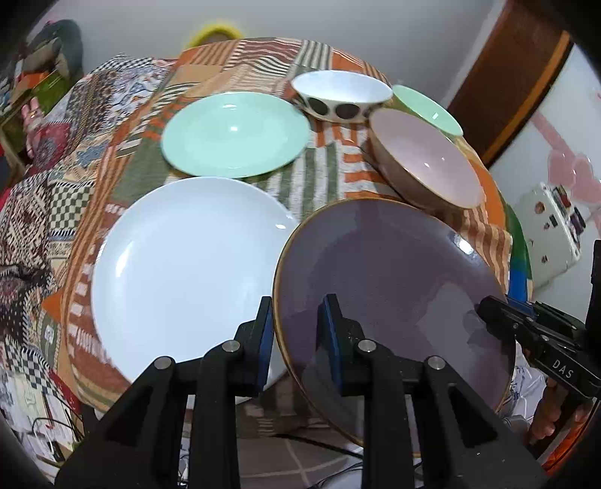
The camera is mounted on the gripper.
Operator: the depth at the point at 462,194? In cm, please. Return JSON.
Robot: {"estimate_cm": 21.6}
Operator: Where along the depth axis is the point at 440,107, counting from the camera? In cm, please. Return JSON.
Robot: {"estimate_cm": 33.0}
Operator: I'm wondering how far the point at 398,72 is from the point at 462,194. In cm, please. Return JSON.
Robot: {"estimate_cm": 189.5}
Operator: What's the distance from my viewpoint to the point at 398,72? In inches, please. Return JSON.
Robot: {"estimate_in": 55.0}
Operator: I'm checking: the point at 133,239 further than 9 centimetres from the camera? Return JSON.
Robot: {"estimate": true}
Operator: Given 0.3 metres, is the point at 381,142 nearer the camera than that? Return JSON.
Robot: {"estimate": true}
